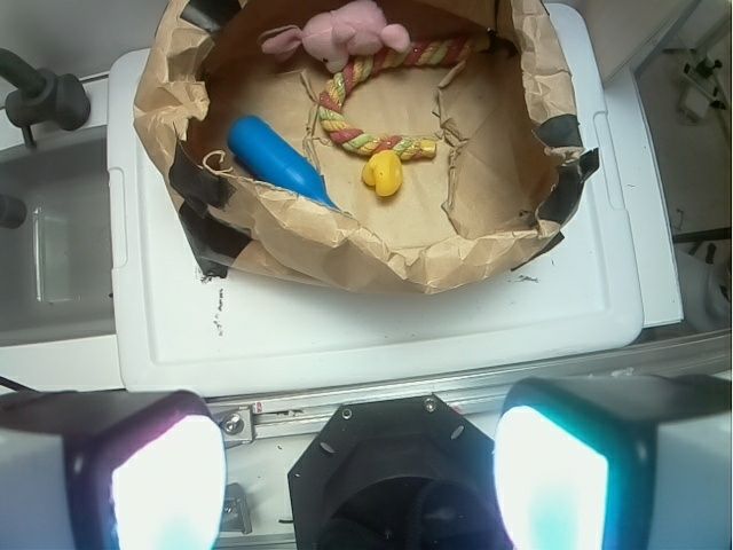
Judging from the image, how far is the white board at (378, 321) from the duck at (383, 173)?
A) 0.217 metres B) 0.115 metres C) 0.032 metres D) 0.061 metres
B) 0.115 metres
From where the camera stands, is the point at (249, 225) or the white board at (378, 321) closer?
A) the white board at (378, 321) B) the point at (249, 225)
B) the point at (249, 225)
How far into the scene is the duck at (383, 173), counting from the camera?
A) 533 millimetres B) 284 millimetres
B) 284 millimetres
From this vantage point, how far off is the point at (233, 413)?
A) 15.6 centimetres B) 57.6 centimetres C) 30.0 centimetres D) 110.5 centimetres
C) 30.0 centimetres
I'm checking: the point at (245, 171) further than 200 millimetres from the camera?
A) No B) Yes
B) Yes
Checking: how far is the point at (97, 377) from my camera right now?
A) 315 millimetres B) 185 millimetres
A) 315 millimetres
